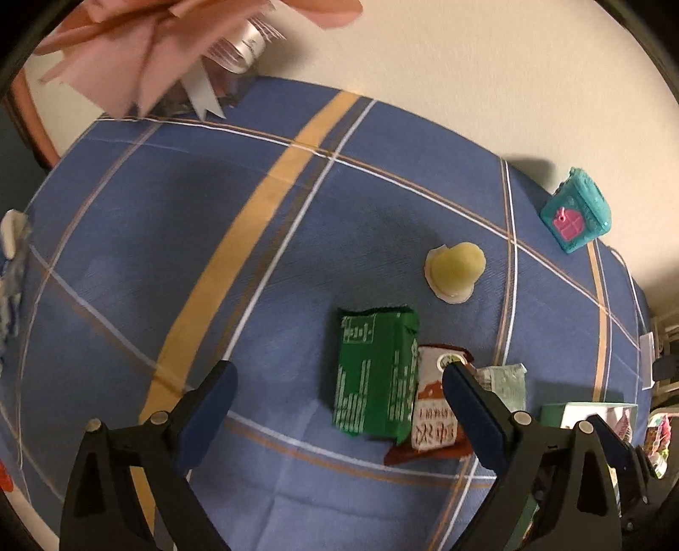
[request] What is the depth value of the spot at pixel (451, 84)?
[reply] 22.4 centimeters.
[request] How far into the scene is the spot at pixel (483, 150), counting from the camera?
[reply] 27.9 centimeters.
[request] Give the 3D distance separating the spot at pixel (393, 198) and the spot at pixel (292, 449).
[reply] 21.0 centimeters.
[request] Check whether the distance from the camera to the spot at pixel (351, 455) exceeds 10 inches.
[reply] No.
